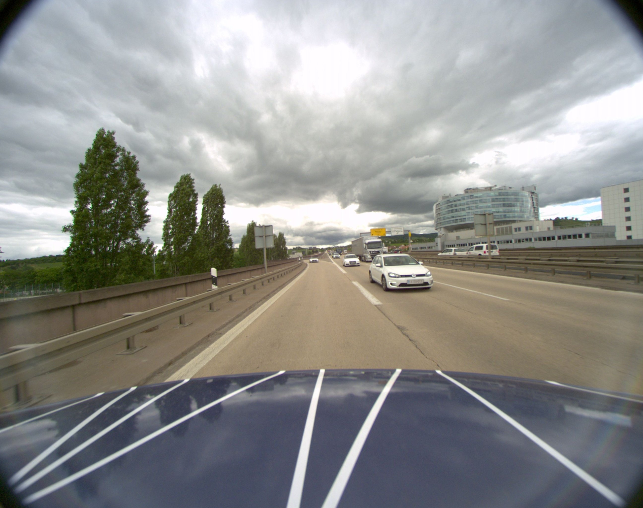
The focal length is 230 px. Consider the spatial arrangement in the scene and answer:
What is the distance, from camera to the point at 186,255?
83.9 ft

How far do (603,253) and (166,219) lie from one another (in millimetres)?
43348

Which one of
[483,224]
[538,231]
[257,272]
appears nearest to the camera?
[257,272]

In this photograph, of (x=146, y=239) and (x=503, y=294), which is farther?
(x=146, y=239)

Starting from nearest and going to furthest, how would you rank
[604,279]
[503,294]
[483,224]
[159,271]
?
[503,294] → [604,279] → [483,224] → [159,271]

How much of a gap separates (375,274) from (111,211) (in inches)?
737

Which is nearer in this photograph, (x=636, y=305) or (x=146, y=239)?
(x=636, y=305)

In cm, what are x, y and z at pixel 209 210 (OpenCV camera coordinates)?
(-1797, -721, 3580)

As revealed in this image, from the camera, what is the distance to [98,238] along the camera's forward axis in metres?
15.2

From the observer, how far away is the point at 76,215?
15.6m

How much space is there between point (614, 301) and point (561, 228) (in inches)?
3698

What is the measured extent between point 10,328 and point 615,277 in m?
16.0

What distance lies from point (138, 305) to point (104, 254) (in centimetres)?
1493

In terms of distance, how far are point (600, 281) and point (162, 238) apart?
1301 inches

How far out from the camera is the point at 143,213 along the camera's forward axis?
17280mm

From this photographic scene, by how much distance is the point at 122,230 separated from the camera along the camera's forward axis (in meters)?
16.9

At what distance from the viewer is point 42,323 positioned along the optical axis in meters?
3.37

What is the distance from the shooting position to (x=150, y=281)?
1830 cm

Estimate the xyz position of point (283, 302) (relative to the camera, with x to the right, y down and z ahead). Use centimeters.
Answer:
(-142, 167, 825)

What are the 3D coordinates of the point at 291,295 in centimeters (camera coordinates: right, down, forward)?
(-131, 166, 959)

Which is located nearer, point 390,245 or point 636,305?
point 636,305

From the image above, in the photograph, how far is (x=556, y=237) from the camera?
72297 millimetres

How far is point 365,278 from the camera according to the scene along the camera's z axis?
13133mm
